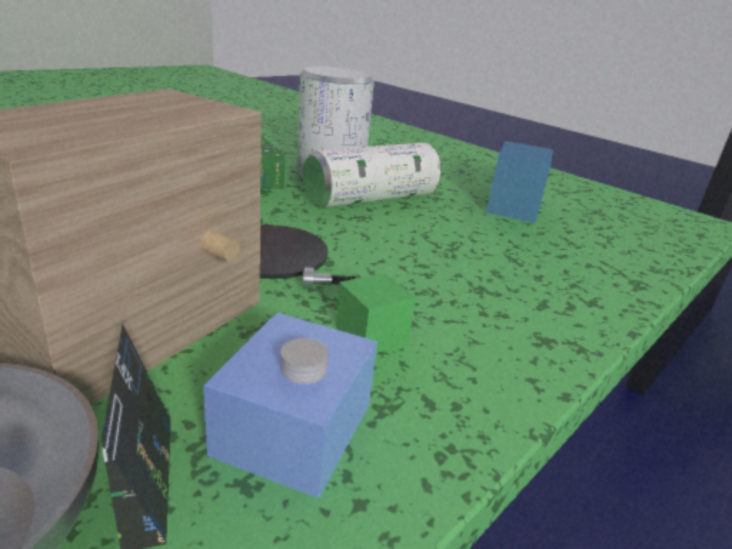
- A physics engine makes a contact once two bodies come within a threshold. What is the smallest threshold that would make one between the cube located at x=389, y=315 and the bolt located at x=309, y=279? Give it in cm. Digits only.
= 3.2
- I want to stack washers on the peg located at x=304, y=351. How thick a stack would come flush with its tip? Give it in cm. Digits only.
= 0.9
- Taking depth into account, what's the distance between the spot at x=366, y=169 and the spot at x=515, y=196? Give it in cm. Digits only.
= 15.0
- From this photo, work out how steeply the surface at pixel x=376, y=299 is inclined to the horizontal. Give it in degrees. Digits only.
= 2
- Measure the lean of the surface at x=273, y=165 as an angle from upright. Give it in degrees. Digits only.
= 0
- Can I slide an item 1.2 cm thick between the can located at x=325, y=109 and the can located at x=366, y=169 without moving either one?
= Nope
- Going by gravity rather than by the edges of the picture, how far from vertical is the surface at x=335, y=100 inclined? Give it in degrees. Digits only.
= 0
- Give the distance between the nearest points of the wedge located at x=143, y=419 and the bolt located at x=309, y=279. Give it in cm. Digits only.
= 13.7
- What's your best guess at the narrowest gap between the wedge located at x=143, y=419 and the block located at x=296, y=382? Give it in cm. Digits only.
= 1.6
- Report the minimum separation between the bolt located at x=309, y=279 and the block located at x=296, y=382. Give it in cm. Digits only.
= 8.9
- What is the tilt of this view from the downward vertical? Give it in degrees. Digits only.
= 62
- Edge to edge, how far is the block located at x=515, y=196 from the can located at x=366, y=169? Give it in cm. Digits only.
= 5.2
